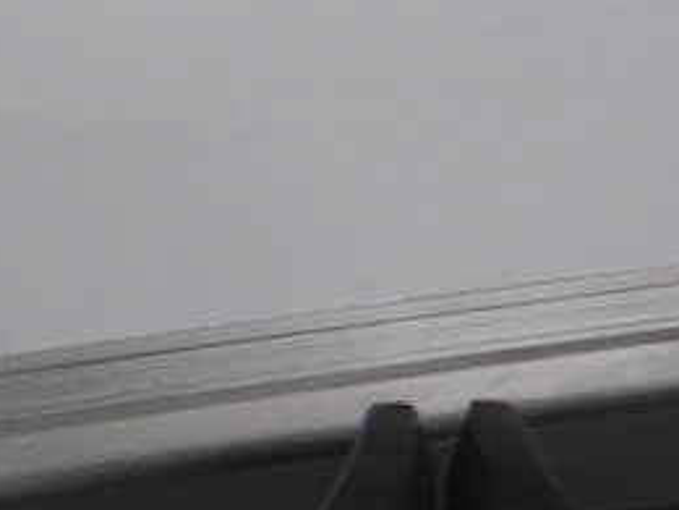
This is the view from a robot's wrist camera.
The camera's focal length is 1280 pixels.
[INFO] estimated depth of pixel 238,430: 166 mm.
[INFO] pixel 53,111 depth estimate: 199 mm.
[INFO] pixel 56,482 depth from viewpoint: 163 mm.
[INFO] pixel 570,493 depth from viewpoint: 172 mm.
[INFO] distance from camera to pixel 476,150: 195 mm.
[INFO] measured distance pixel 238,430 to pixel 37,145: 60 mm.
